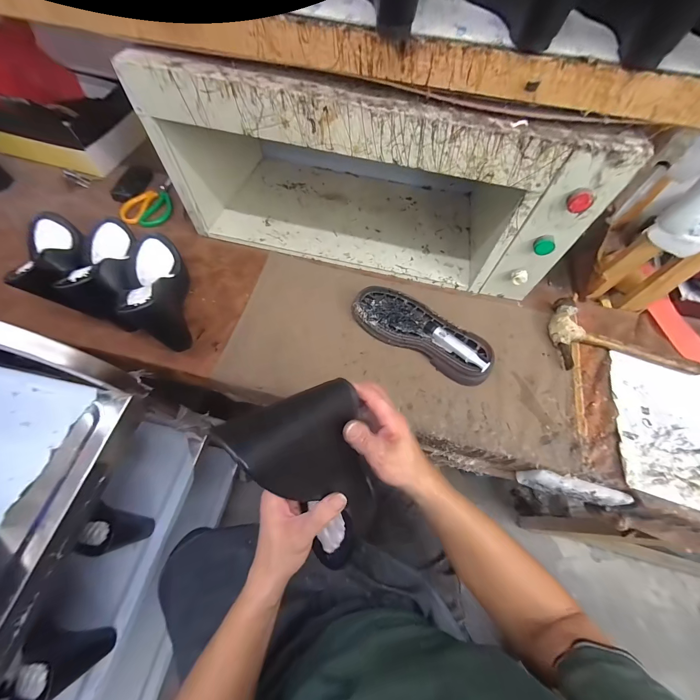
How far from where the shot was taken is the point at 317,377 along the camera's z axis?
485 millimetres

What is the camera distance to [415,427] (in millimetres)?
457

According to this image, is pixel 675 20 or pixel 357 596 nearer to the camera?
pixel 675 20

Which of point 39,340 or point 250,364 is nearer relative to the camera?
point 39,340

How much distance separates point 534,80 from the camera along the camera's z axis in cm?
32.4

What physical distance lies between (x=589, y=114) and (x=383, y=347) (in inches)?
15.20

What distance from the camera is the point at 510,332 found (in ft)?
1.780

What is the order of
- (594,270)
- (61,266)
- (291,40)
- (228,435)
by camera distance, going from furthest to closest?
1. (594,270)
2. (61,266)
3. (291,40)
4. (228,435)

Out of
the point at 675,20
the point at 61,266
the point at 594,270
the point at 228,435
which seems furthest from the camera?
the point at 594,270

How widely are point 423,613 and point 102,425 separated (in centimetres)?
52.6

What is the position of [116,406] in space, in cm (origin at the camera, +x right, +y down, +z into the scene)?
(-32.8, 8.0, 41.2)

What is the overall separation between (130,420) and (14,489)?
13.6 centimetres

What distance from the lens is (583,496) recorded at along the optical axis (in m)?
0.439

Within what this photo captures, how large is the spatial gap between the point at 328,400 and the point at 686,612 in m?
1.358

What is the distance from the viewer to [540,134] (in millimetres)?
351

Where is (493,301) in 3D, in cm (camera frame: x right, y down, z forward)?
(28.2, -9.5, 57.8)

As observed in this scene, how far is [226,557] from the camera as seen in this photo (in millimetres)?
558

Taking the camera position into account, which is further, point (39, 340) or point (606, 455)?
point (606, 455)

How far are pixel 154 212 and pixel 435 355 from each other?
0.672m

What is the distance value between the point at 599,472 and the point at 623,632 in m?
0.873

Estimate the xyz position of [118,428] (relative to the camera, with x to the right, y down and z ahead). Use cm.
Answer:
(-32.1, 10.8, 40.7)

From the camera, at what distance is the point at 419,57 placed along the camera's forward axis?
332 millimetres

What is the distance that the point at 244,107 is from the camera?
39.1 centimetres
